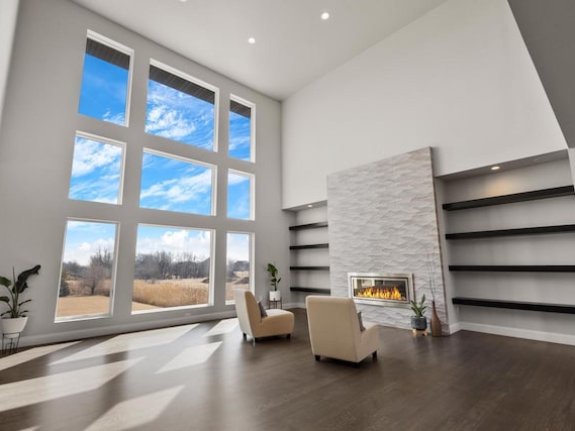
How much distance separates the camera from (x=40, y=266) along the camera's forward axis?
5055mm

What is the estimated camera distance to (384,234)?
256 inches

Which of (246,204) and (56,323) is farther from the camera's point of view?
(246,204)

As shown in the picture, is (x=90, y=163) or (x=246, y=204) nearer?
(x=90, y=163)

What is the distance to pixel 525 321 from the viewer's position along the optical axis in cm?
512

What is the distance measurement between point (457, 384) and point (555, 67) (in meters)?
3.10

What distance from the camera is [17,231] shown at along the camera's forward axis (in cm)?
493

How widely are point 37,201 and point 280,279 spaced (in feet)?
19.6

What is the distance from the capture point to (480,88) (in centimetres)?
547

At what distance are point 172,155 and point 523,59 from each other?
23.6ft

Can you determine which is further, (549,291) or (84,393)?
(549,291)

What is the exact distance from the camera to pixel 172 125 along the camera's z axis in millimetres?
7351

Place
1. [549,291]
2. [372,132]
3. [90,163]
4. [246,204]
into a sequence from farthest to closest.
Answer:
[246,204] → [372,132] → [90,163] → [549,291]

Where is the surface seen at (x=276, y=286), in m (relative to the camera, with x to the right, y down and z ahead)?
(-0.33, 2.04, 8.47)

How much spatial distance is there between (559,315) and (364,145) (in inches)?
188

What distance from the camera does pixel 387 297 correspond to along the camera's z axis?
6.33 metres

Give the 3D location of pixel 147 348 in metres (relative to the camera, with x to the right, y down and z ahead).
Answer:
(-2.25, 2.14, 4.63)

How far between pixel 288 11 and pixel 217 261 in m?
6.00

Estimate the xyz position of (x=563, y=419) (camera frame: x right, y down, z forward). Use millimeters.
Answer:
(2253, 1670, 2471)

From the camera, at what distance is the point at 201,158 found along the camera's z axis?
763cm

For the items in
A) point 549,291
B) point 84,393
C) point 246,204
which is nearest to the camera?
point 84,393

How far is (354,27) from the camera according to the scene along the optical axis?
6.78m

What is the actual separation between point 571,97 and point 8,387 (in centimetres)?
650
